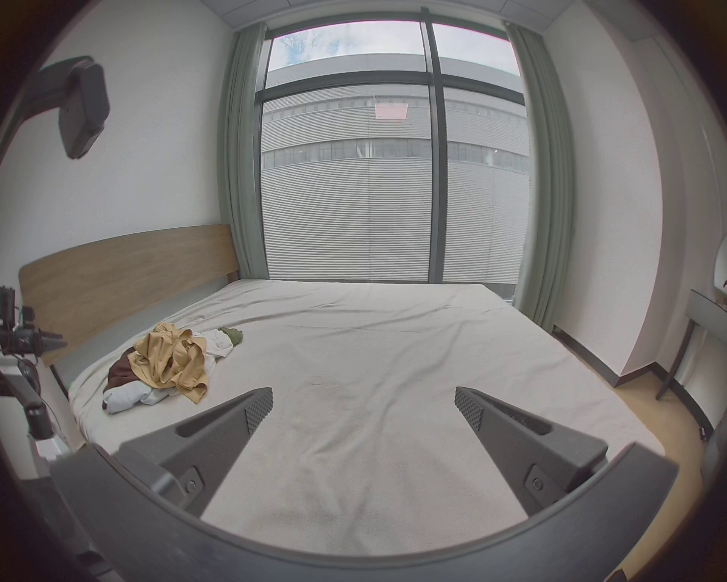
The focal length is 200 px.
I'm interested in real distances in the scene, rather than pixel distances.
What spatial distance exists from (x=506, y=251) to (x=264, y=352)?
1.616m

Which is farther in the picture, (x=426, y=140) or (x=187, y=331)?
(x=426, y=140)

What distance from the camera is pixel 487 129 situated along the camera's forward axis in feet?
3.314

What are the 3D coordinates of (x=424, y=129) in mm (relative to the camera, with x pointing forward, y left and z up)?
(1167, -456, 1214)

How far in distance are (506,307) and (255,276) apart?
5.860 ft

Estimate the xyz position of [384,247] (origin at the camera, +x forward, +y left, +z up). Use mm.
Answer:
(1456, -162, 335)

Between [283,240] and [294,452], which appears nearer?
[294,452]

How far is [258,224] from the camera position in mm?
1373

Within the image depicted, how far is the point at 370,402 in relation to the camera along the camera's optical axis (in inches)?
17.09

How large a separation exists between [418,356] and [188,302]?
1.406m

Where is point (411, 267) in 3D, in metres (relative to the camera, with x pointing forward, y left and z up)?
(1.482, -0.375, 0.191)

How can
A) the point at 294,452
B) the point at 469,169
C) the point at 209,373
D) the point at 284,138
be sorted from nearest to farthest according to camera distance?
the point at 294,452, the point at 209,373, the point at 469,169, the point at 284,138

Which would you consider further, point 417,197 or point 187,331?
point 417,197

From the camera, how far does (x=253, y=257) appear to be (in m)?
1.432

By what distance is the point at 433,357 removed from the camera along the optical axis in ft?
1.934

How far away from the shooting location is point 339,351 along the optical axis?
635 millimetres

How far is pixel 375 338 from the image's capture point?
70.9cm

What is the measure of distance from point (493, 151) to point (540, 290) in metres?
1.077

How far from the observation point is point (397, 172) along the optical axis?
1.294m

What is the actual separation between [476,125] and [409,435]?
1784 mm

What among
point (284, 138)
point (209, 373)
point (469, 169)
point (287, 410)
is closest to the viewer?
point (287, 410)

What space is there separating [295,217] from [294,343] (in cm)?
113.0

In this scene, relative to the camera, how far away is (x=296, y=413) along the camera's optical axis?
40.2 centimetres
